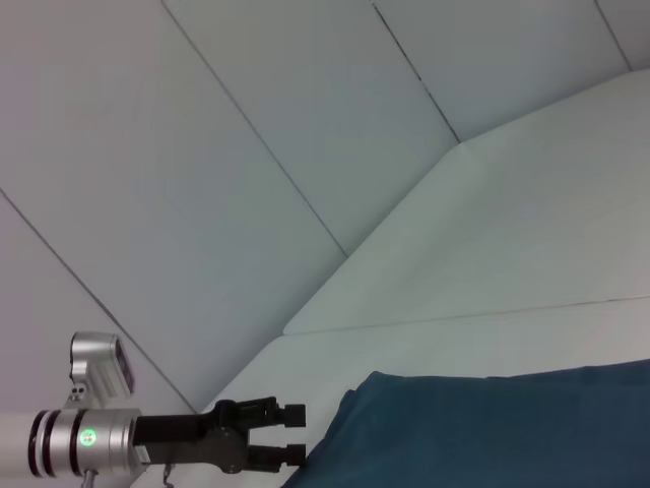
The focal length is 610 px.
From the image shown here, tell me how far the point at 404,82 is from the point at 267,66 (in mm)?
308

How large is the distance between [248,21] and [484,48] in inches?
17.16

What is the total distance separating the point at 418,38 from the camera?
1.226 m

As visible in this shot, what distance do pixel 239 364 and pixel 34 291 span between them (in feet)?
1.089

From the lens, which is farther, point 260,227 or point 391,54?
point 391,54

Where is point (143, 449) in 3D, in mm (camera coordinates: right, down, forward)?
(-165, 179, 546)

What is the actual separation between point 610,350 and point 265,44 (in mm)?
855

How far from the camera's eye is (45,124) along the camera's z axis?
3.003 ft

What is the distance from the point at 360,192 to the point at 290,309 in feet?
0.907

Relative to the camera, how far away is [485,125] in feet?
4.128

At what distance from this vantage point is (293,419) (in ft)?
1.896

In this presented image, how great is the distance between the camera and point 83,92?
95.0 centimetres

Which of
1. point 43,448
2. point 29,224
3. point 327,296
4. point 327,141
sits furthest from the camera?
point 327,141

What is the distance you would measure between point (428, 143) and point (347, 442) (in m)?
0.845

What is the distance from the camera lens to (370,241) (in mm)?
1135

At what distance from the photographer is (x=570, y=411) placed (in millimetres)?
441

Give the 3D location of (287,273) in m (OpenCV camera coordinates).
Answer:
(-0.077, 0.049, 1.097)

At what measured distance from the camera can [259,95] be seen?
110.8 centimetres

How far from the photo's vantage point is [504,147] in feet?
3.584

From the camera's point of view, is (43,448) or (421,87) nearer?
(43,448)

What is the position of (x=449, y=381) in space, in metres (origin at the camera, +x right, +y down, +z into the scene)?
(0.109, 0.125, 0.568)

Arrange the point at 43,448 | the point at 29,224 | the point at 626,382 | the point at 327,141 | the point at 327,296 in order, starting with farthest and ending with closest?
the point at 327,141 → the point at 327,296 → the point at 29,224 → the point at 43,448 → the point at 626,382

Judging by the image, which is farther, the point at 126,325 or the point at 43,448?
the point at 126,325
